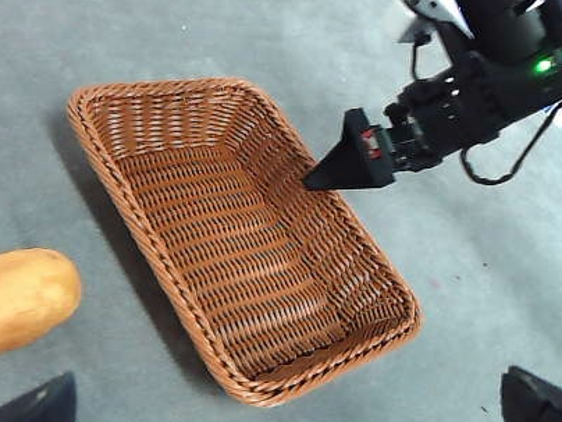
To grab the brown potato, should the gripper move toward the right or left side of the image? left
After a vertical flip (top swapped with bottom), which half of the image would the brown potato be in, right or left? left
